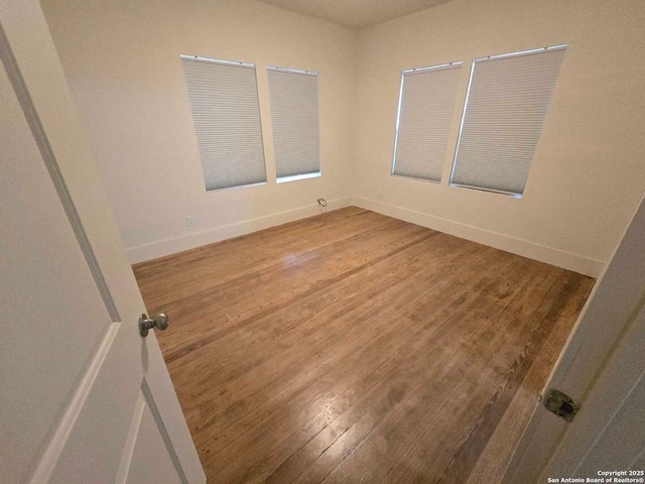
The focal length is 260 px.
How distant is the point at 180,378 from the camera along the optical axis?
5.26ft

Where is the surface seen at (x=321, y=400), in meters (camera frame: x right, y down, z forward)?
(0.00, 0.91, 1.47)

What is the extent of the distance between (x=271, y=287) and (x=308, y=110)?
8.89 feet

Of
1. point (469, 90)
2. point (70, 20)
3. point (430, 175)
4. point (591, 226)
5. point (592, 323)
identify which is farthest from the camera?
point (430, 175)

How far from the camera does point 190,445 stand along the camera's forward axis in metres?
0.95

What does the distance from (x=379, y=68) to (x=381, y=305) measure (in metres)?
3.44

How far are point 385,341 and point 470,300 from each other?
94cm

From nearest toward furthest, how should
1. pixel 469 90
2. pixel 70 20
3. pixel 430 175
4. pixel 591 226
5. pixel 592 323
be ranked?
pixel 592 323
pixel 70 20
pixel 591 226
pixel 469 90
pixel 430 175

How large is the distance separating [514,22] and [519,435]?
136 inches

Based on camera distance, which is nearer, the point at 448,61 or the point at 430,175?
the point at 448,61

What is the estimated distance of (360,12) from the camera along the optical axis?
3.19 meters

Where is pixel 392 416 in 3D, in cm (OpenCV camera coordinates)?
(38, 95, 139)

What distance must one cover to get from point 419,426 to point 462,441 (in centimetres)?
20

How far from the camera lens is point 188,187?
3049 millimetres

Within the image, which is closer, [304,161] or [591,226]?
[591,226]

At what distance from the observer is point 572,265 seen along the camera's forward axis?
8.71 ft

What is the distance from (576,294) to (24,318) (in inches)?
132

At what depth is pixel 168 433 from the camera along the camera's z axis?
784 millimetres

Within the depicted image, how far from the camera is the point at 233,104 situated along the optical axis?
10.1 ft

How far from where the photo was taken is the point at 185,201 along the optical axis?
121 inches

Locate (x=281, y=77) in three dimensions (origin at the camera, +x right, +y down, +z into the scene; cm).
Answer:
(-54, -217, 338)

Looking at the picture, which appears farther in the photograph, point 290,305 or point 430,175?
point 430,175

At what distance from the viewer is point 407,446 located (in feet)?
4.16
